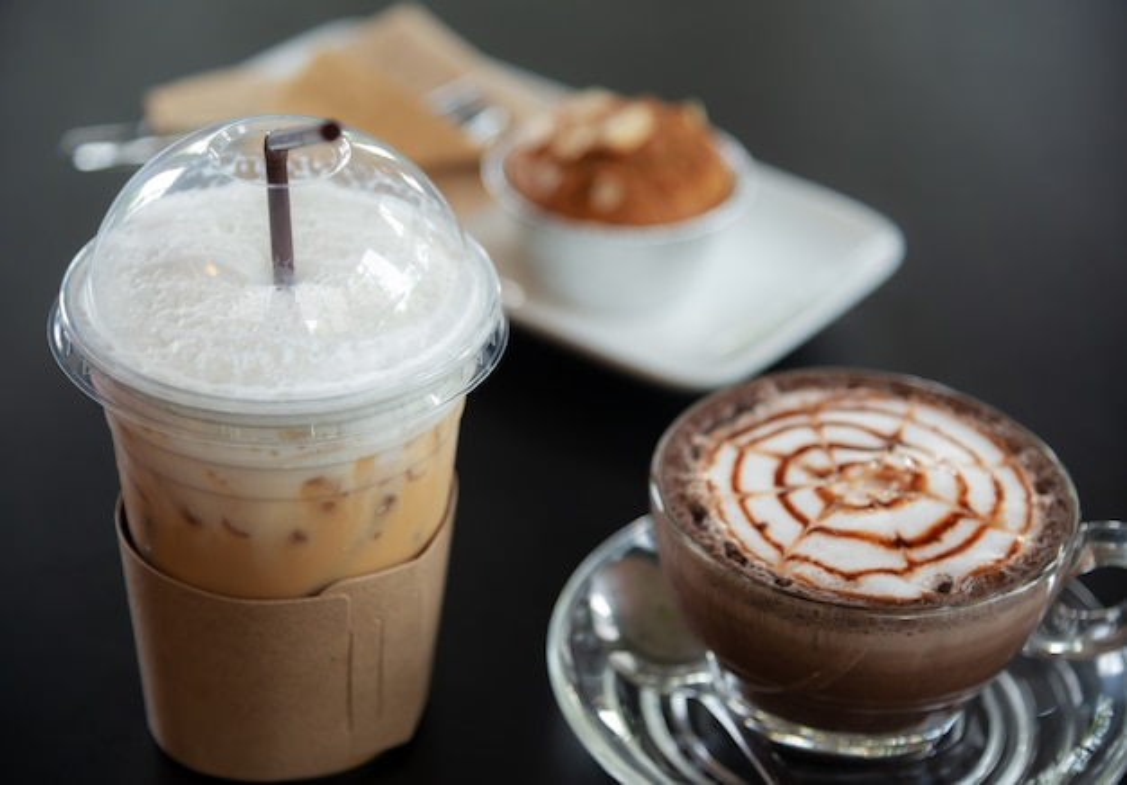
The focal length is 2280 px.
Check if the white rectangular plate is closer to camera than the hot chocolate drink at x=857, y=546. No
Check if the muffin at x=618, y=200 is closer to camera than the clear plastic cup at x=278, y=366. No
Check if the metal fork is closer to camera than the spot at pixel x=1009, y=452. No
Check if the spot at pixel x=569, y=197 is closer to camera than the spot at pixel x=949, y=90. Yes
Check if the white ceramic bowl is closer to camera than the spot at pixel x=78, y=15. Yes
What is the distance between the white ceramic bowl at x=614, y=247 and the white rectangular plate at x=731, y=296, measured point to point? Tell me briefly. roughly 0.057 m
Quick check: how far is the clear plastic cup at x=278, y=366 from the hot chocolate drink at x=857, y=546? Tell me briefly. roughly 0.145 m
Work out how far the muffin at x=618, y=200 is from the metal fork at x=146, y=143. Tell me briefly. roughly 0.171 m
